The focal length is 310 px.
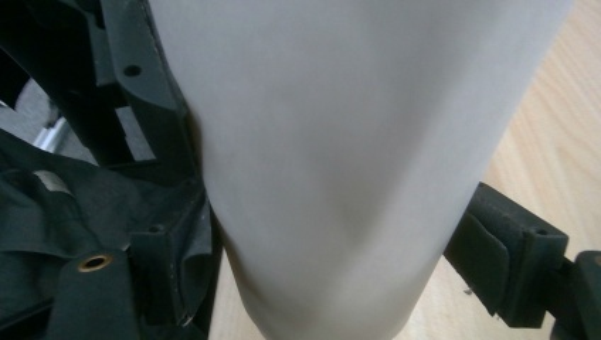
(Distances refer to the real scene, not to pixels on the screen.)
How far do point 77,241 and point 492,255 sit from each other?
11.68 inches

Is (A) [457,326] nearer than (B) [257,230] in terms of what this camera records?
No

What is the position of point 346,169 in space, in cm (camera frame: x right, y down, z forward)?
(0.8, 0.0, 5.4)

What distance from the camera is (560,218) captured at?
201 millimetres

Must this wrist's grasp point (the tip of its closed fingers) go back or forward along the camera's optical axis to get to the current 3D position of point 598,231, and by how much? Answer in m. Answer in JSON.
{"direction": "forward", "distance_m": 0.083}

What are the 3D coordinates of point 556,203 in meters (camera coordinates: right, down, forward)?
(0.174, 0.023, 0.207)

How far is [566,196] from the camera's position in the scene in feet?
0.69

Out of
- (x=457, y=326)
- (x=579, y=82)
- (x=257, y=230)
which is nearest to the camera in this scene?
(x=257, y=230)

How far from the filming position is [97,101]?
0.38 meters

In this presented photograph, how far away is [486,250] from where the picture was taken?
0.07m

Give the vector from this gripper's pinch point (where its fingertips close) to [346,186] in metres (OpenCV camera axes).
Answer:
(0.000, -0.004, -0.056)

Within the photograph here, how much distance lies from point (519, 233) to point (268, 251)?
5.5cm

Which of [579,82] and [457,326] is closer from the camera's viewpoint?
[457,326]

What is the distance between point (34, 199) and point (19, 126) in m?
0.99

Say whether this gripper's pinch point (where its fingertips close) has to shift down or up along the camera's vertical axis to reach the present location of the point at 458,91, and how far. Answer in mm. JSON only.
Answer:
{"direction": "up", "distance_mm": 18}

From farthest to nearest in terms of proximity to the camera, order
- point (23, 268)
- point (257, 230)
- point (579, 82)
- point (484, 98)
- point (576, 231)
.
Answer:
point (579, 82), point (23, 268), point (576, 231), point (257, 230), point (484, 98)

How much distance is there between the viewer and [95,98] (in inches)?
14.66

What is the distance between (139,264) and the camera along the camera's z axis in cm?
6.5

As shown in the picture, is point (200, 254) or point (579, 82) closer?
point (200, 254)

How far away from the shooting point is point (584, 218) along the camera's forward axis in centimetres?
20.0

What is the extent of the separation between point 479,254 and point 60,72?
417 millimetres

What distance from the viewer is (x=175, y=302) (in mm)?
67

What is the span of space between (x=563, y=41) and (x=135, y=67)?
0.39m

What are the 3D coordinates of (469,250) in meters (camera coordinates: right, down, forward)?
(0.044, 0.021, 0.080)

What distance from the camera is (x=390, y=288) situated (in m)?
0.08

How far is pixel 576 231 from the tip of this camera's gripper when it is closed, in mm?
190
